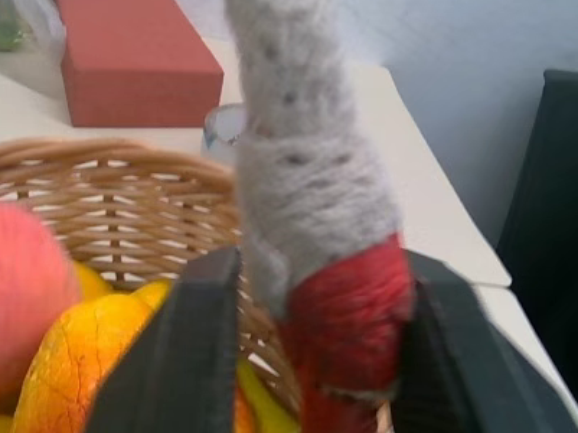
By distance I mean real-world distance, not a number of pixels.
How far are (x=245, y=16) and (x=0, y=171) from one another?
166mm

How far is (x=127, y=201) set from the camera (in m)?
0.219

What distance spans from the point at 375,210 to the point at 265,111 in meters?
0.018

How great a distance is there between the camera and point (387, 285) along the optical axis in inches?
2.84

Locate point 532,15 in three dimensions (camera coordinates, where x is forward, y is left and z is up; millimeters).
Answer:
(750, -314, 260)

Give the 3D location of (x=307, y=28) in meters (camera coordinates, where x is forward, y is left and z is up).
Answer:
(0.067, -0.002, 0.022)

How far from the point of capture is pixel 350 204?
2.77 inches

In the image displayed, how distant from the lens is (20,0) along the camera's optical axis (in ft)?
1.467

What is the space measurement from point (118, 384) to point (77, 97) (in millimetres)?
366

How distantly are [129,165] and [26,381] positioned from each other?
0.312 feet

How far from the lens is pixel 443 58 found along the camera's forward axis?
0.753m

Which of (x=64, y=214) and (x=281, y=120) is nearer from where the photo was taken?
(x=281, y=120)

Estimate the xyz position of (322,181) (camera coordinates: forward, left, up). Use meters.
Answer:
(0.070, -0.004, 0.004)

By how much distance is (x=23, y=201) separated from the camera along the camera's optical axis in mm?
206

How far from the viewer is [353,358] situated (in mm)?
74

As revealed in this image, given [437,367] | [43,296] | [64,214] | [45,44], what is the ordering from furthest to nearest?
[45,44], [64,214], [43,296], [437,367]

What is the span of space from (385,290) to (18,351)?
12.7 centimetres

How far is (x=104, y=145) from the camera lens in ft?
0.690

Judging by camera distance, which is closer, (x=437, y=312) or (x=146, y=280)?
(x=437, y=312)

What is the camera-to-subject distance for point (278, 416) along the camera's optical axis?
0.620 ft

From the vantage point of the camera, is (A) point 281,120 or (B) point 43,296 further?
(B) point 43,296

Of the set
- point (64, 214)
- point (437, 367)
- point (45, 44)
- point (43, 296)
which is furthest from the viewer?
point (45, 44)
